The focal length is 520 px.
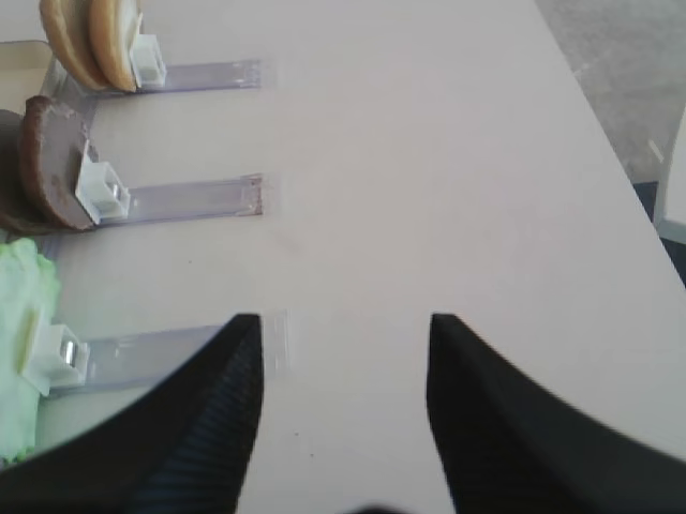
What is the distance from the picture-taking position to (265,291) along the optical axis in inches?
14.33

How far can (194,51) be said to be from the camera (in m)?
0.52

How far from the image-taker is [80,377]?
323 millimetres

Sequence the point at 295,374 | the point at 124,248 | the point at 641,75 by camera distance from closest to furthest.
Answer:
the point at 295,374
the point at 124,248
the point at 641,75

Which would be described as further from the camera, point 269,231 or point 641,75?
point 641,75

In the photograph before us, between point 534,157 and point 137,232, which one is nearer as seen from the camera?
point 137,232

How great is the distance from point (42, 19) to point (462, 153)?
13.41 inches

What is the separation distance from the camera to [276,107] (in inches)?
18.51

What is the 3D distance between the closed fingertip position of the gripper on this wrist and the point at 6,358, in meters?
0.22

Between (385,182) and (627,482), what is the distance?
0.37 meters

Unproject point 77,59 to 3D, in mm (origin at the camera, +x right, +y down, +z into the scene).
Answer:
(-211, -143, 416)

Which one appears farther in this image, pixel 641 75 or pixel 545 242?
pixel 641 75

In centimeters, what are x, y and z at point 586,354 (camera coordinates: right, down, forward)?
(15.4, 7.3, 33.7)

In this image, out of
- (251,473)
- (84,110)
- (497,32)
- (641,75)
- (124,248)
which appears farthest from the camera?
(641,75)

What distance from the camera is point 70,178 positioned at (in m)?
0.35

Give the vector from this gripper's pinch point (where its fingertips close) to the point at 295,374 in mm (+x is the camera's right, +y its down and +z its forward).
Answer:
(-32, 52, 211)

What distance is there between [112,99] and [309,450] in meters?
0.36

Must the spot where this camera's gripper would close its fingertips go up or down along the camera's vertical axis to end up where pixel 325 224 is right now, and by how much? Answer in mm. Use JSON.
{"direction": "up", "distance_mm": 45}

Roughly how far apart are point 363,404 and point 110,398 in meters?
0.15

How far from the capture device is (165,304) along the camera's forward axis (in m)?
0.36

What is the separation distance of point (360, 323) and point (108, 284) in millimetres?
179

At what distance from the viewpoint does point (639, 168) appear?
149.9 cm

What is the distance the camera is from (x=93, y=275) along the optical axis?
0.37 metres

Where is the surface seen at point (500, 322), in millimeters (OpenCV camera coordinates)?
(103, 55, 350)

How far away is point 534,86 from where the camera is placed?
0.48m

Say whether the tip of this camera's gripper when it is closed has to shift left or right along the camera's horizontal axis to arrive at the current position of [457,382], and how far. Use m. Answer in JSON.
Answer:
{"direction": "right", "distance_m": 0.020}
